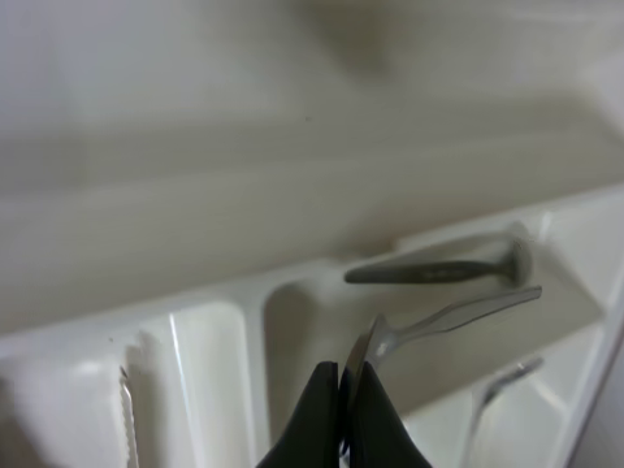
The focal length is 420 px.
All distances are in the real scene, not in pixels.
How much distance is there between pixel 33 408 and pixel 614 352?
470 mm

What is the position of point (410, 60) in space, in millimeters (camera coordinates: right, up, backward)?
(37, 65, -155)

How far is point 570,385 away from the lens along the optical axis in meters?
0.246

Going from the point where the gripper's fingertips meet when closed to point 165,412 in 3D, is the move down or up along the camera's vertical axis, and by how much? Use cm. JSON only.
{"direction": "down", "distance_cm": 3.5}

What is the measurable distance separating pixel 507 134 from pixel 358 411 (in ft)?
0.534

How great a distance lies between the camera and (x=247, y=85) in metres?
0.133

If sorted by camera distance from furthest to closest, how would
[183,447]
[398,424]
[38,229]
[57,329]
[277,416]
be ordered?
[183,447], [277,416], [38,229], [57,329], [398,424]

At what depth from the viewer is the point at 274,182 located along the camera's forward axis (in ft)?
0.466

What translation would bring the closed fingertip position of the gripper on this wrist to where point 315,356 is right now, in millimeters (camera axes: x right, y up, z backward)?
(-6, -18, -82)

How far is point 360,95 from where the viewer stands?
151mm

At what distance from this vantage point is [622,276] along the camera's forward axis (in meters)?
0.208

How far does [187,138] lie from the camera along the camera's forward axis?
0.131 metres

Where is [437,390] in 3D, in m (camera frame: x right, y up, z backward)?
(0.049, -0.062, -0.162)

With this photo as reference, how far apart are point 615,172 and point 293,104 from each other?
148mm

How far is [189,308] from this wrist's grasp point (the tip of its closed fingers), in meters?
0.041

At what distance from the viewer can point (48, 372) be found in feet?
0.463

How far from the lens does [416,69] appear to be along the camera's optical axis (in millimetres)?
157

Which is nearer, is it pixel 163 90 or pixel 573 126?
pixel 163 90

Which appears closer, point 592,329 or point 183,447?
point 183,447

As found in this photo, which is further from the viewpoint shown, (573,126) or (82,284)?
(573,126)

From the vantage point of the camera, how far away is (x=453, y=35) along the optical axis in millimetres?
159

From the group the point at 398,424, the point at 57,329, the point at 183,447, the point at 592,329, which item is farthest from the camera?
the point at 592,329

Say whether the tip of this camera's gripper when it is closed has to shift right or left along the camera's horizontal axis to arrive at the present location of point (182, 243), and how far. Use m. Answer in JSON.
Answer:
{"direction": "left", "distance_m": 0.041}

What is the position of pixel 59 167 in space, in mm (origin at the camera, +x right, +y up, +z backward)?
(-68, 18, -120)

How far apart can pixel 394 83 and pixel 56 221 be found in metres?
0.118

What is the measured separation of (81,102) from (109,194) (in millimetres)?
26

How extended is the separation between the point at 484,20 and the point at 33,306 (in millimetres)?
176
